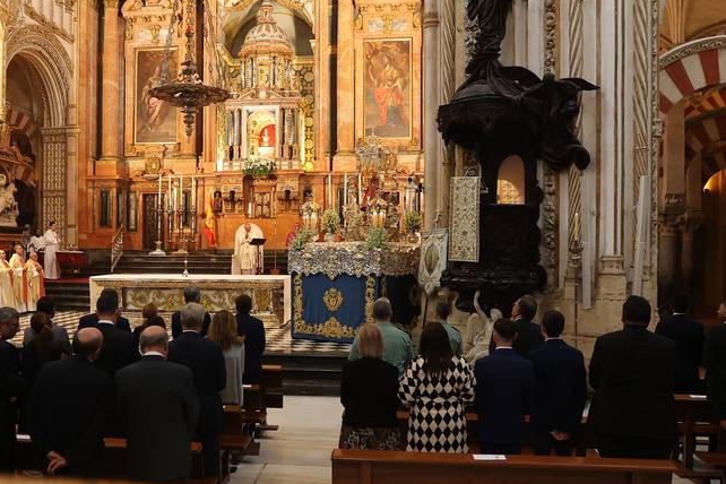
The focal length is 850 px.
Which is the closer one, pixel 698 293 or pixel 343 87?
pixel 698 293

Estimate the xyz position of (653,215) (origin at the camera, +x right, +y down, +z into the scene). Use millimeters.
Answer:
(3338, -298, 10209)

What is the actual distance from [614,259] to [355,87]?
1309 centimetres

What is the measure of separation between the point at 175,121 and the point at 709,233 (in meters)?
12.9

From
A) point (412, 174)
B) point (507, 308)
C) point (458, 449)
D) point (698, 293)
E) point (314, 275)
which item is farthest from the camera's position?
point (412, 174)

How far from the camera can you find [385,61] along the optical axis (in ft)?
72.5

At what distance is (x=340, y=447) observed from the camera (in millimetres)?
4527

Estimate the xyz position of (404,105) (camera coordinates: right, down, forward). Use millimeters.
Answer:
(1004, -3436, 21916)

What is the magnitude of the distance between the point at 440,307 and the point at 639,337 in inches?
60.0

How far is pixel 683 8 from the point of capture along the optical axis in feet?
43.8

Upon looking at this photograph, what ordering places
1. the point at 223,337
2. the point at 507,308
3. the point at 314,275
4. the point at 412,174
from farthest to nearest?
the point at 412,174 > the point at 314,275 > the point at 507,308 > the point at 223,337

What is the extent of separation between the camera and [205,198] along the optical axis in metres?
21.5

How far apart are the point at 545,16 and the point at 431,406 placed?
22.9 feet

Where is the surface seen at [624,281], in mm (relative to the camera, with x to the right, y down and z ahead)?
(2931, 450, 9885)

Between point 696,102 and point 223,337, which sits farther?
point 696,102

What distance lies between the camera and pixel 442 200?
11.1 m

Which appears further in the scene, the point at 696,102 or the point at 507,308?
the point at 696,102

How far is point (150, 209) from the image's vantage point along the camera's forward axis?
21393 mm

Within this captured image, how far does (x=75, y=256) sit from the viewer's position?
1917 cm

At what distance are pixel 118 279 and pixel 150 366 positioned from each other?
9.30 m

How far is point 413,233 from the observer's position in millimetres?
16605

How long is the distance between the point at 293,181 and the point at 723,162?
32.7ft

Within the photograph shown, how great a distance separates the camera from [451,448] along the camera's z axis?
15.0 feet
